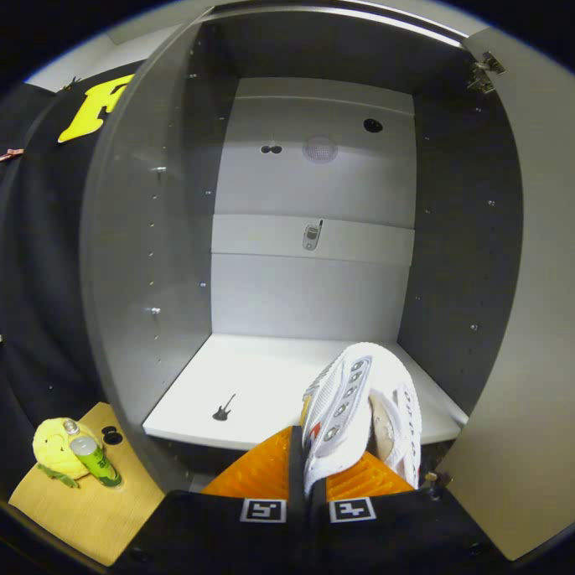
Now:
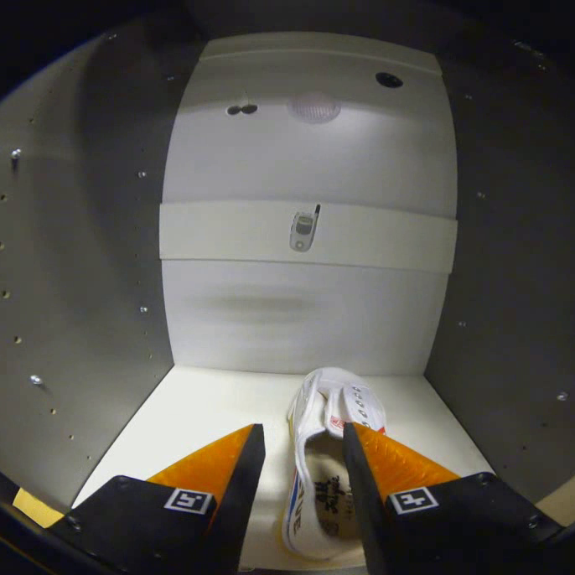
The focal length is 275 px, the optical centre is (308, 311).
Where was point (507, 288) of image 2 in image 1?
[443, 269]
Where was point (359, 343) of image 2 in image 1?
[348, 314]
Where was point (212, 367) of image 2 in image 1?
[241, 334]
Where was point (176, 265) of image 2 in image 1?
[222, 257]
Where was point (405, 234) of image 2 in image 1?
[379, 239]
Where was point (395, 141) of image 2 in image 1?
[374, 176]
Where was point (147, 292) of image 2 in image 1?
[203, 274]
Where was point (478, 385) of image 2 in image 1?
[431, 335]
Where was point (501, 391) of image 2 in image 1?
[445, 334]
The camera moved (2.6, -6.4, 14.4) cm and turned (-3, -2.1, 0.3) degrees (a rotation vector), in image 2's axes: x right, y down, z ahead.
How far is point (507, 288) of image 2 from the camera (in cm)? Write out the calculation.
Same point in image 1: (443, 269)
Lens distortion: too large to triangulate
Depth by eye ≈ 19.7 cm
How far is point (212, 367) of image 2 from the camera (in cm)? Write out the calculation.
Same point in image 1: (241, 334)
Lens distortion: too large to triangulate
Depth by eye ≈ 34.6 cm
